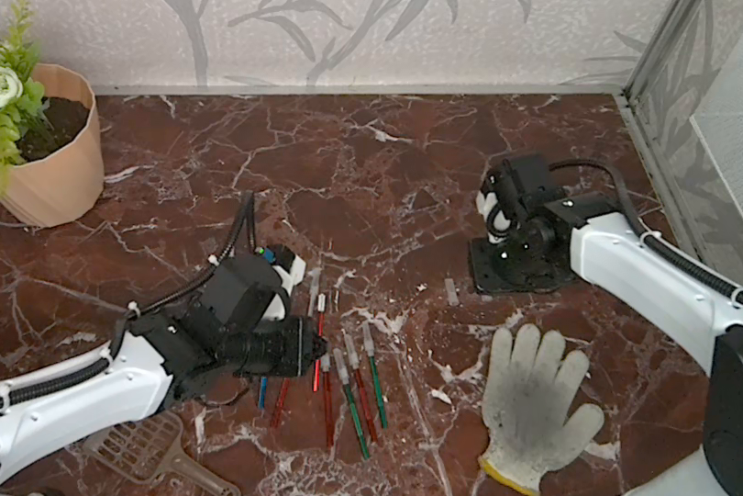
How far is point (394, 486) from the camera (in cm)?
81.4
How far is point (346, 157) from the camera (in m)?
1.135
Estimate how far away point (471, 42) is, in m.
1.199
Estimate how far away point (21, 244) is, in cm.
103.7
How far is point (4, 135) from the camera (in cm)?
81.6
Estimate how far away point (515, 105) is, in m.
1.218
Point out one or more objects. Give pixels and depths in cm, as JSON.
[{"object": "terracotta flower pot", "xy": [59, 178], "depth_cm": 91.8}]
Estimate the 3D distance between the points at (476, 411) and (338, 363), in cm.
18.6
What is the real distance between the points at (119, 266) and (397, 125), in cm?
52.7
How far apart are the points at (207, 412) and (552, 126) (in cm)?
75.5
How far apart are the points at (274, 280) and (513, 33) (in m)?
0.736
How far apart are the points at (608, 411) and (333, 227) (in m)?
0.444
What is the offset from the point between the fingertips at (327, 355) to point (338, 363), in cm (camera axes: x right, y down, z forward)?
1.9, 3.5, 7.9
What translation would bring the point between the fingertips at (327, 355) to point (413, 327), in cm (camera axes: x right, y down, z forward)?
12.7, -0.2, 12.1
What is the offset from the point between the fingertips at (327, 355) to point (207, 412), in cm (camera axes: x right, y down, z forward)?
-15.2, 8.7, 4.2
